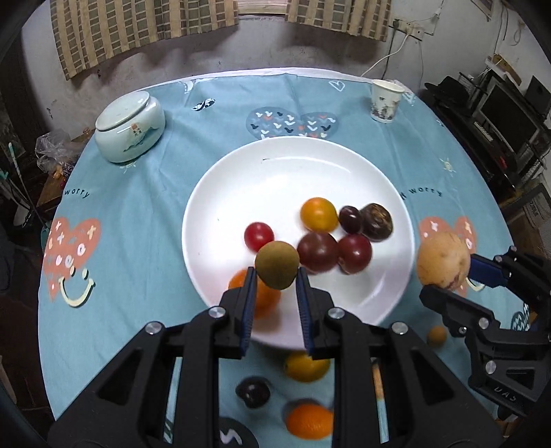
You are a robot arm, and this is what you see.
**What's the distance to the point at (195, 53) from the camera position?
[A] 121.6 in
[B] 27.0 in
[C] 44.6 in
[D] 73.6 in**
B

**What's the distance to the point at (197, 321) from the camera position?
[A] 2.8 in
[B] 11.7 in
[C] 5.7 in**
A

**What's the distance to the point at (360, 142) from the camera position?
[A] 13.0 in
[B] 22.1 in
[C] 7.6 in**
A

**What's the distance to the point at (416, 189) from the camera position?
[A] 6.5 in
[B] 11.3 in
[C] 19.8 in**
B

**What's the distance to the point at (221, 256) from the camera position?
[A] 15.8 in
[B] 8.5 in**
B

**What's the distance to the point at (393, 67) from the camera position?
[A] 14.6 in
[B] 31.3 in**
B

